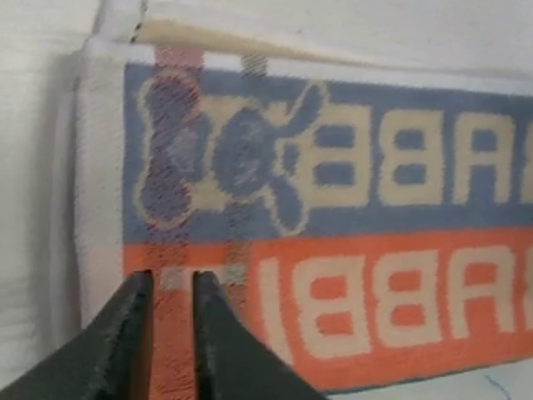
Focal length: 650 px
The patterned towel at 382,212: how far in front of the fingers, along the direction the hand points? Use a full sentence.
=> The forward offset of the patterned towel at 382,212 from the gripper's fingertips along the gripper's pointing direction is 0.082 meters.
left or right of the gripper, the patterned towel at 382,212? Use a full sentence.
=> Compared with the jaws, the patterned towel at 382,212 is off to the right.
